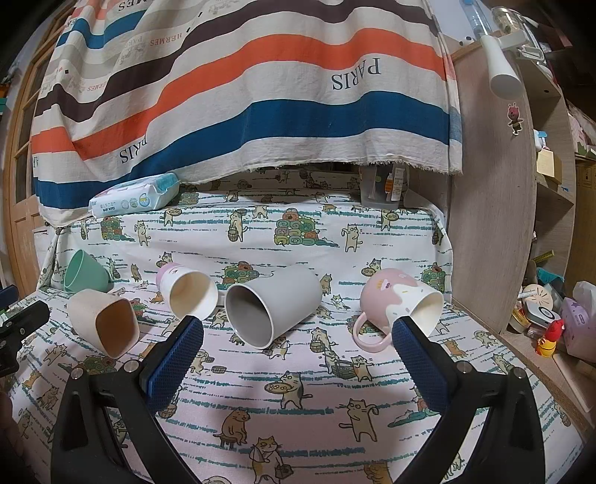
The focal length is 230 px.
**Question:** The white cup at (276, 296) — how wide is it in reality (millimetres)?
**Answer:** Somewhere near 66 millimetres.

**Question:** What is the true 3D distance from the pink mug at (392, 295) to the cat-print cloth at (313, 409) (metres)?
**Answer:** It's about 0.156 metres.

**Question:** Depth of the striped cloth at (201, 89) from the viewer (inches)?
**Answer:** About 13.0 inches from the camera.

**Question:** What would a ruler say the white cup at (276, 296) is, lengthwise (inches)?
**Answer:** I'd say 5.1 inches.

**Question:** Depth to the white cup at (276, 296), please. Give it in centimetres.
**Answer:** That's 24.7 centimetres.

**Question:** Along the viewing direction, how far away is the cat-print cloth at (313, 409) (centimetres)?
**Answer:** Looks like 17.1 centimetres.

